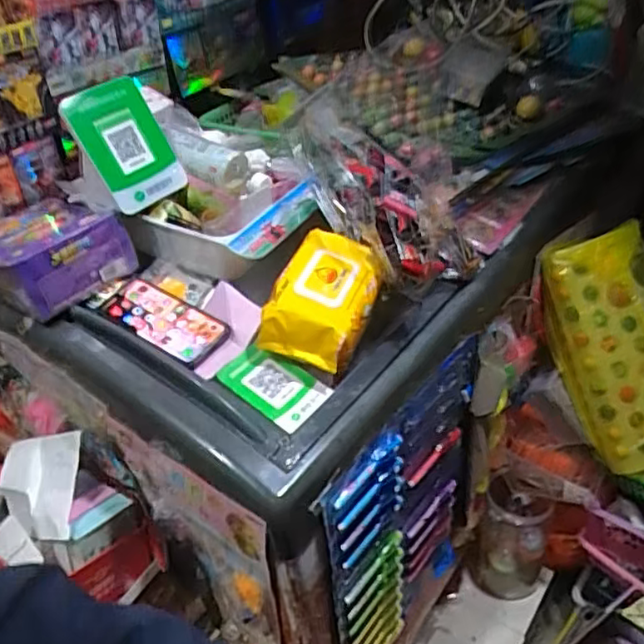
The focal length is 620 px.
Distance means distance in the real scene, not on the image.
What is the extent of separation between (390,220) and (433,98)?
1.574ft

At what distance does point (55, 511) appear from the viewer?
0.76m

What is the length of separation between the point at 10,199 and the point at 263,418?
0.47 meters

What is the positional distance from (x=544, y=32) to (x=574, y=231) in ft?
1.66

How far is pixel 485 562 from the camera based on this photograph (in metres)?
1.23

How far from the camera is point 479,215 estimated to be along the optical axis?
1.01m

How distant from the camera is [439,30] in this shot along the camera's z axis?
122.6cm

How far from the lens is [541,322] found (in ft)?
3.50

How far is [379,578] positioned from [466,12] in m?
1.08

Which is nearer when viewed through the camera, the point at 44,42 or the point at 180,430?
the point at 180,430

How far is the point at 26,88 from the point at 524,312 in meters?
0.82

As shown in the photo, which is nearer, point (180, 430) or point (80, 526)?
point (180, 430)

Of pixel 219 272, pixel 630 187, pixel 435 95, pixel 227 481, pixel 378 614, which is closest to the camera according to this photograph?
pixel 227 481

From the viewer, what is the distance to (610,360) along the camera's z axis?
103.6 cm

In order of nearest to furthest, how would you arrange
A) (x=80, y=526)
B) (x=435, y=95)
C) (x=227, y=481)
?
1. (x=227, y=481)
2. (x=80, y=526)
3. (x=435, y=95)

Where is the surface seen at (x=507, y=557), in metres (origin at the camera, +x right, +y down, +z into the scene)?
(0.355, 0.450, 1.183)

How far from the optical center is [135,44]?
0.91 meters

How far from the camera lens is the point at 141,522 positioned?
77.5cm

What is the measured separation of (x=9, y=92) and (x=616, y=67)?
3.918 ft

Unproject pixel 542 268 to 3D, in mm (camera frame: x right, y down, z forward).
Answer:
(365, -89, 1030)

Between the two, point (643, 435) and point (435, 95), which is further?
point (435, 95)

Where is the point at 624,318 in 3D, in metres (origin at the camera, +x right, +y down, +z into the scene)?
(0.509, -0.006, 1.043)

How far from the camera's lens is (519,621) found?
1.18 m
